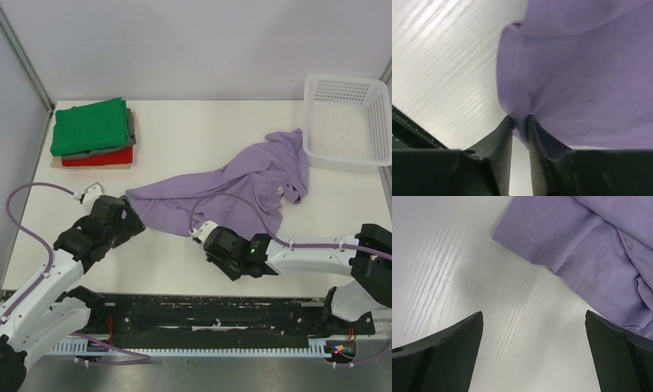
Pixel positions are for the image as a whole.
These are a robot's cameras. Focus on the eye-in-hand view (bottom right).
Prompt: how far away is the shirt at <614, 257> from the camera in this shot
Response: 23.9 cm

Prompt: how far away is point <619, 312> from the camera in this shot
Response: 25.9 cm

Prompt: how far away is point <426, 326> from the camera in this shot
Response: 20.2 cm

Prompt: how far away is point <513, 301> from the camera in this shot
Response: 21.9 cm

